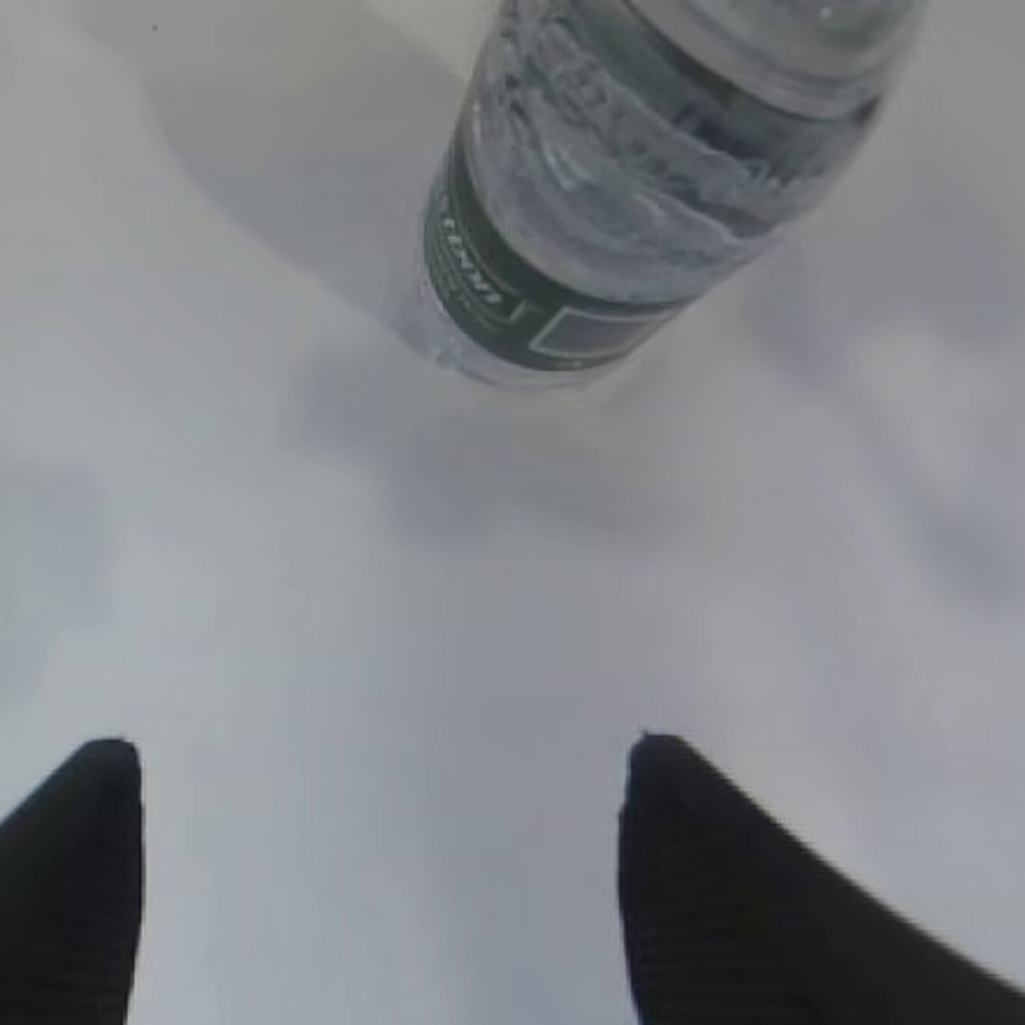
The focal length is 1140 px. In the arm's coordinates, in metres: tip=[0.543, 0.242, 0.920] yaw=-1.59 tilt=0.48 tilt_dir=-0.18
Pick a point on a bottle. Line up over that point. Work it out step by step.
Bottle: pixel (643, 140)
Going straight down, the gripper lands at: (322, 725)
Error right in the picture ≈ 0.035 m
Error up in the picture ≈ 0.086 m
Picture right, in the arm's axes = (cos(yaw), sin(yaw)) = (cos(-1.59), sin(-1.59)) = (-0.019, -1.000)
Picture up, in the arm's axes = (-sin(yaw), cos(yaw)) = (1.000, -0.019)
Move = error right · picture right + error up · picture up = 0.035 · (-0.019, -1.000) + 0.086 · (1.000, -0.019) = (0.085, -0.037) m
Target = tip + move = (0.543, 0.242) + (0.085, -0.037) = (0.628, 0.205) m
Distance to move = √(0.085² + (-0.037)²) = 0.093 m
Lined up to begin with (within 0.02 m)? 0.093 ≥ 0.02, so no
